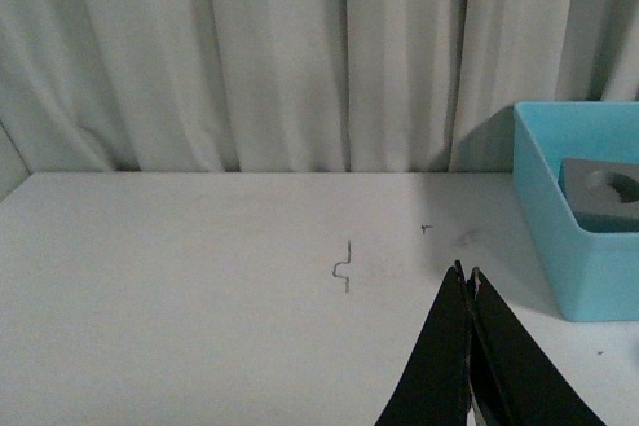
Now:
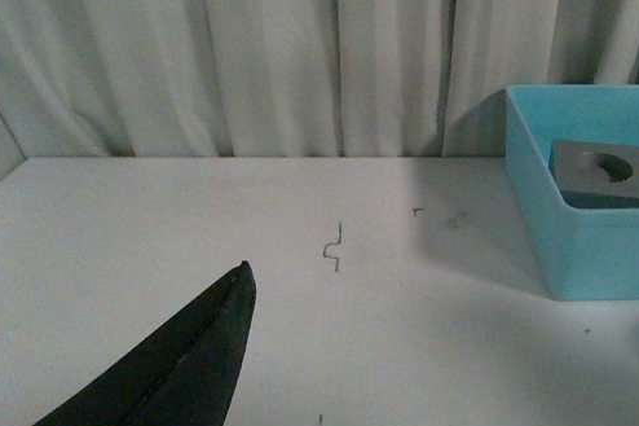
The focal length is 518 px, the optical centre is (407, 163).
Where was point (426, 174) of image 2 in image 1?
[434, 190]
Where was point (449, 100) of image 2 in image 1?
[457, 115]
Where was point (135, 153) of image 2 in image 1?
[140, 168]
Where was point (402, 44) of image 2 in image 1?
[411, 60]
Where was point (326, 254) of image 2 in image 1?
[336, 273]
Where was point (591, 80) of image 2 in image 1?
[600, 95]
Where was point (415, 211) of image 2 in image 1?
[424, 229]
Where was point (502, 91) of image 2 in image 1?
[511, 107]
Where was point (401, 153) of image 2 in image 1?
[408, 168]
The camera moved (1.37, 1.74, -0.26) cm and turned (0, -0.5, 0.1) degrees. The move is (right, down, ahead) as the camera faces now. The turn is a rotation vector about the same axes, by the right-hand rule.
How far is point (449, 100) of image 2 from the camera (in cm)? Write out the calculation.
In image 1: (457, 115)
Lens distortion: small
With the camera's turn undone = (457, 115) rotated by (0, 0.5, -0.1) degrees = (461, 115)
Parallax in y = 115 - 100 = 15 px
Pixels from centre = 115 - 163 = -48 px
Depth = (focal length · move down - pixels from centre · move ahead) / parallax = (518 · 1.74 - (-48) · (-0.26)) / 15 = (901.32 - 12.48) / 15 = 888.84 / 15 = 59.3 cm
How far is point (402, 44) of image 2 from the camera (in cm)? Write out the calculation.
In image 1: (411, 60)
Lens distortion: small
With the camera's turn undone = (411, 60) rotated by (0, 0.5, -0.1) degrees = (415, 60)
Parallax in y = 60 - 44 = 16 px
Pixels from centre = 60 - 163 = -103 px
Depth = (focal length · move down - pixels from centre · move ahead) / parallax = (518 · 1.74 - (-103) · (-0.26)) / 16 = (901.32 - 26.78) / 16 = 874.54 / 16 = 54.7 cm
